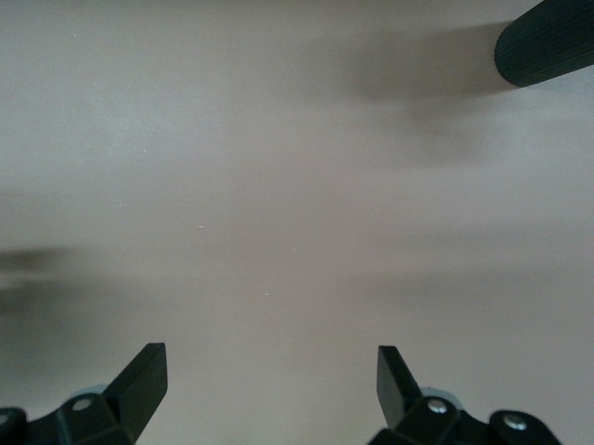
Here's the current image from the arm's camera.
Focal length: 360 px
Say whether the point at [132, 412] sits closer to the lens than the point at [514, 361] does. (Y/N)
Y
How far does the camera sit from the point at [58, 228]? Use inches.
22.6 in
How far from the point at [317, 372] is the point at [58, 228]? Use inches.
19.2 in
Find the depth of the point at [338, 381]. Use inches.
24.2 in
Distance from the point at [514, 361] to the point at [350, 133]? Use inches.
18.7 in
